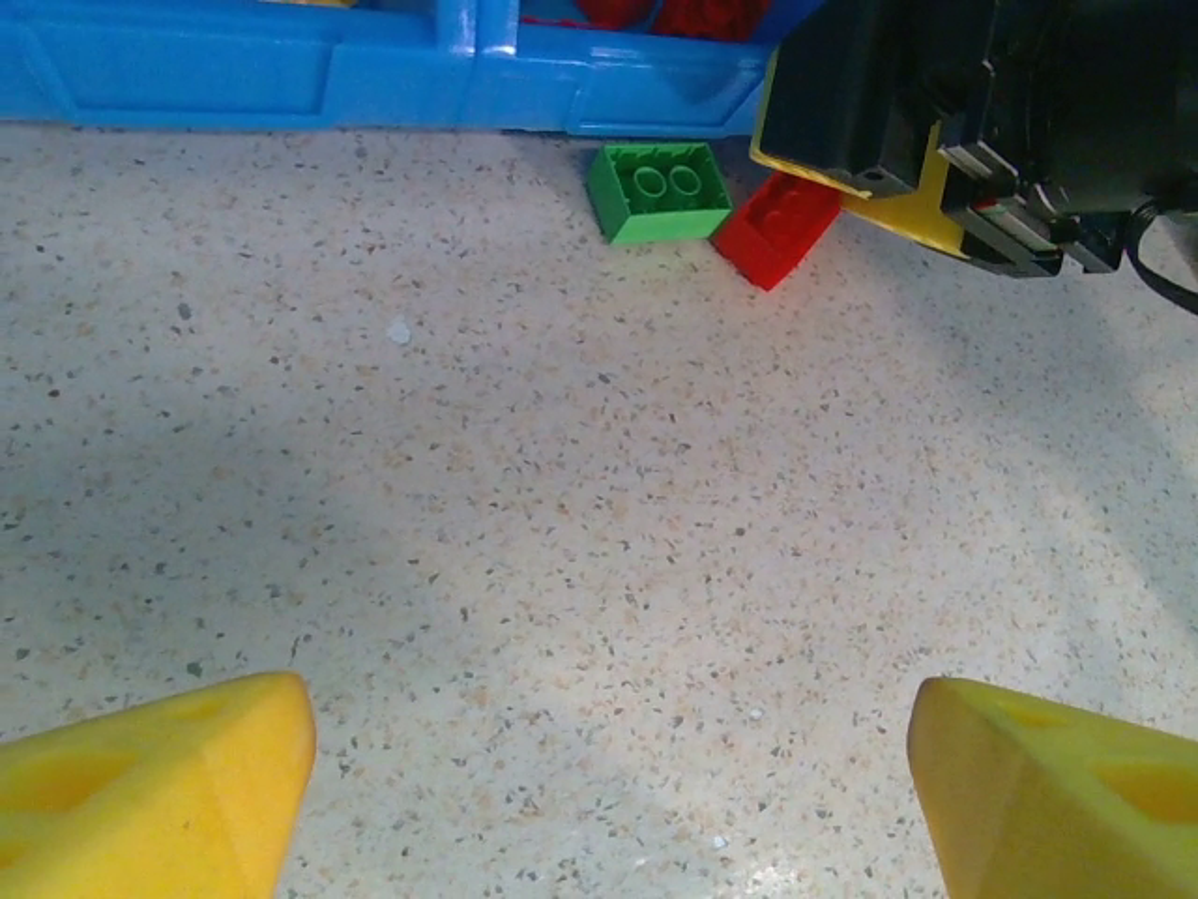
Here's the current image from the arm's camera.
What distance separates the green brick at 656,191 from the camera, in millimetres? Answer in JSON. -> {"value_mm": 278}
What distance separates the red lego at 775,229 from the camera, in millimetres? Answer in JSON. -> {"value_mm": 290}
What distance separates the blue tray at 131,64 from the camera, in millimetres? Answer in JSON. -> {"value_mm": 188}
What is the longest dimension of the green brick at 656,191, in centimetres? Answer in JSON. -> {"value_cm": 5.3}
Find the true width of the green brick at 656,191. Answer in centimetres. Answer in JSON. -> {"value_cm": 3.7}
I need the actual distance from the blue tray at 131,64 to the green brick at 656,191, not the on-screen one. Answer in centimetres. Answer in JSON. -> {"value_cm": 17.0}
